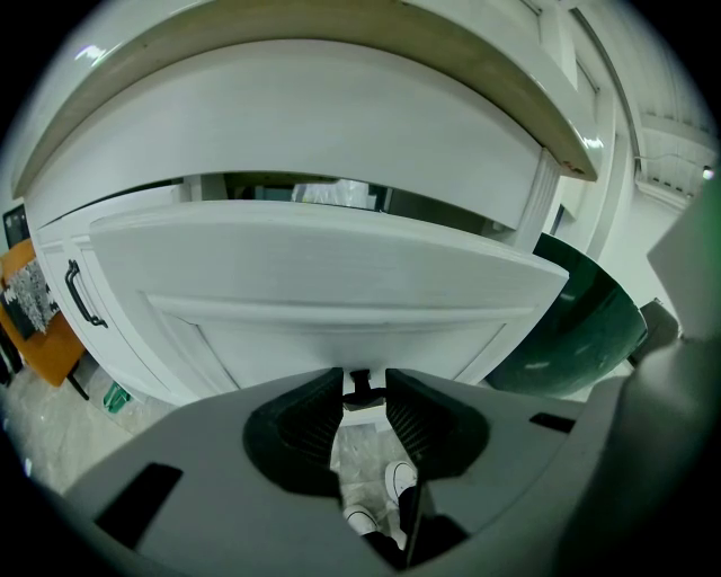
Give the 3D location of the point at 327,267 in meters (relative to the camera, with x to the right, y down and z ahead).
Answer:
(-0.014, -0.007, 0.068)

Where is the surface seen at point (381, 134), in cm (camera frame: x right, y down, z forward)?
(1.2, -9.1, 8.2)

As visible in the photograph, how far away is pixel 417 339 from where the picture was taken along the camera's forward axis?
0.097 m

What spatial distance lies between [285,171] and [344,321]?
96 millimetres

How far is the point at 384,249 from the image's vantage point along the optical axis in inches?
2.64

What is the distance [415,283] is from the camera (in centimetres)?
7.8

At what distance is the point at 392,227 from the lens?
6.5 cm

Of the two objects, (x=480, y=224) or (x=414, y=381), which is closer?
(x=414, y=381)

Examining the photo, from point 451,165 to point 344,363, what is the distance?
0.497 ft

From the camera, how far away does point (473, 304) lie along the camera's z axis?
0.297 ft

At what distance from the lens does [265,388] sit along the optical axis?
0.065 m

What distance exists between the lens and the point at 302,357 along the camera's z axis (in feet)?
0.308

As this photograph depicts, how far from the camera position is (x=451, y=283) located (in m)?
0.081

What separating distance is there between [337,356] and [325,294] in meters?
0.043

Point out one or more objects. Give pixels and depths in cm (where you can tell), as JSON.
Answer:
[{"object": "cabinet door", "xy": [107, 327]}, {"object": "white drawer", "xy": [316, 282], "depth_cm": 7.1}, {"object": "white counter", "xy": [338, 114]}, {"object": "small black handle", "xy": [363, 391], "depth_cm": 9.8}]

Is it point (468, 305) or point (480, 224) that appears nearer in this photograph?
point (468, 305)

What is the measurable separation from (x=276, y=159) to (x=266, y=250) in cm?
6.8
